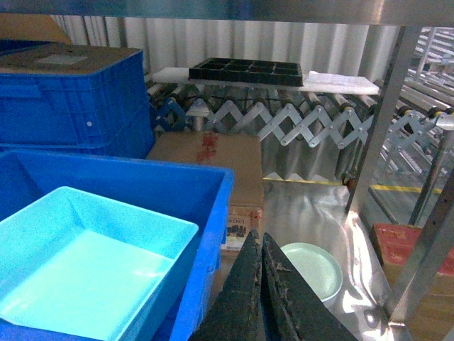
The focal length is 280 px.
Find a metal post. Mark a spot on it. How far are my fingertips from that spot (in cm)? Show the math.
Where the fingertips would meet: pixel (254, 241), depth: about 10.1 cm
Metal post: pixel (380, 107), depth: about 79.6 cm
Ahead = object depth - fingertip depth = 79.6 - 10.1 = 69.5 cm
Right of the fingertips: about 42.0 cm
Down from the fingertips: about -21.9 cm
Total distance = sqrt(ahead^2 + right^2 + down^2) = sqrt(69.5^2 + 42.0^2 + (-21.9)^2) = 84.1 cm
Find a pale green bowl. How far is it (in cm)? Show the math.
Location: (311, 267)
Edges: (298, 242), (338, 292)
Size in pixels = sqrt((338 - 298)^2 + (292 - 242)^2) = 64 px
Physical size: about 17.4 cm
Distance = focal length * physical size / size in pixels = 280 * 17.4 / 64 = 76.1 cm
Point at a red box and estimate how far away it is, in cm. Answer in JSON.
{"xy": [401, 241], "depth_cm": 97.0}
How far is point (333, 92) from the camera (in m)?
1.180
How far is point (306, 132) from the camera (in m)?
1.089
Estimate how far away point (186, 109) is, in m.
1.110
